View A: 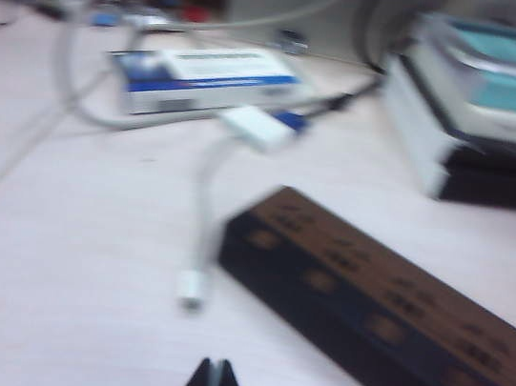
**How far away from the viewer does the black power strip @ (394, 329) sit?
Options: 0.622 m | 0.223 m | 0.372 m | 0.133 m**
0.223 m

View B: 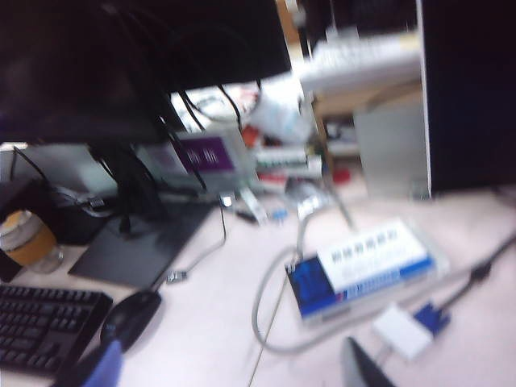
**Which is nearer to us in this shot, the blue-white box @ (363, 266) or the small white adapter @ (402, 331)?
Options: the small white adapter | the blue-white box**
the small white adapter

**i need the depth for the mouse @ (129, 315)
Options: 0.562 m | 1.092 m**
0.562 m

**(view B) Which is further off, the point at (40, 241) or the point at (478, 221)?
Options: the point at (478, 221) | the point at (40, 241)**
the point at (40, 241)

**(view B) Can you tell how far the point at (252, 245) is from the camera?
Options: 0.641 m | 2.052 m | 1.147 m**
0.641 m

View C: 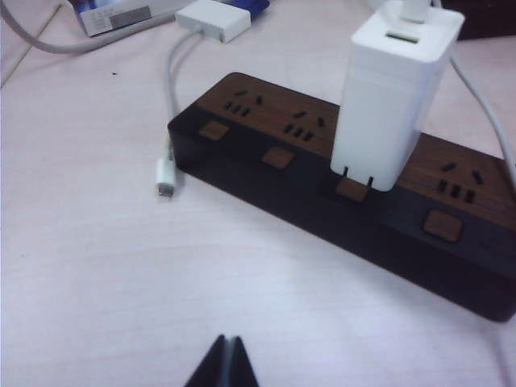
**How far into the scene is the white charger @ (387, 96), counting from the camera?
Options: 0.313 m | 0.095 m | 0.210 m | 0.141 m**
0.141 m

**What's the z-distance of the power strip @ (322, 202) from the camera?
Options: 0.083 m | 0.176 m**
0.176 m

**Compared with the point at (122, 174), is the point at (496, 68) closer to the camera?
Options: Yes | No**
No

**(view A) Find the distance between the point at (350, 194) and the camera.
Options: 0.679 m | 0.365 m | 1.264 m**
0.365 m

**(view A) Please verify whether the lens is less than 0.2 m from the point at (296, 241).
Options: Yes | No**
No

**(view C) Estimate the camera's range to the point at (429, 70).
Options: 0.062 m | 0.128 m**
0.128 m

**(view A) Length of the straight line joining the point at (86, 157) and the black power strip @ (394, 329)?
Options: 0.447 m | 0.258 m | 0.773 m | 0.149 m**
0.258 m

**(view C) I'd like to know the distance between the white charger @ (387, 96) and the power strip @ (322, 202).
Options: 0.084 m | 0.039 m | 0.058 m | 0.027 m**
0.058 m

